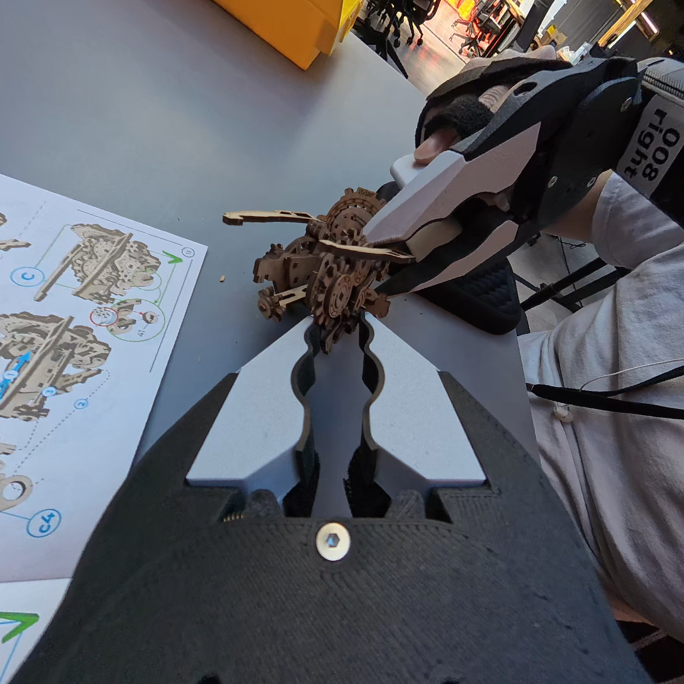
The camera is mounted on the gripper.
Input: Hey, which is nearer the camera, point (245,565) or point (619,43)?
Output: point (245,565)
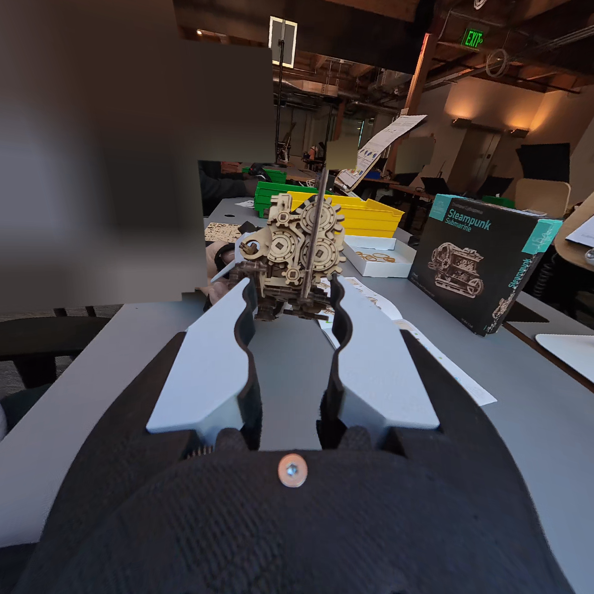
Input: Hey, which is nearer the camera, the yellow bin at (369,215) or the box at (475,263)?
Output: box
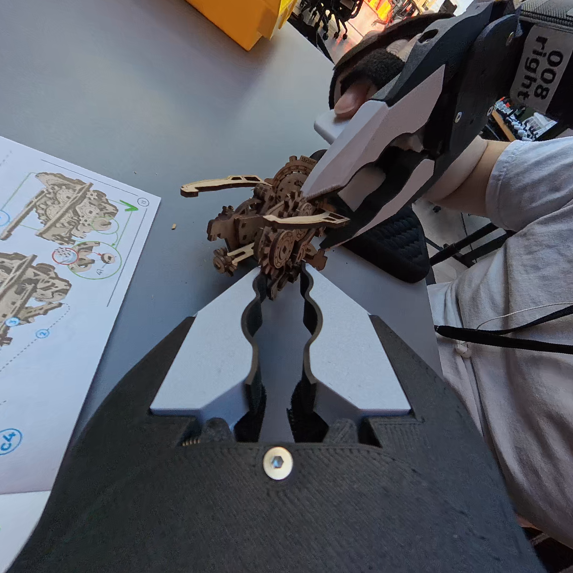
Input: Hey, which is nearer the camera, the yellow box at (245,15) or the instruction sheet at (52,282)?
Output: instruction sheet
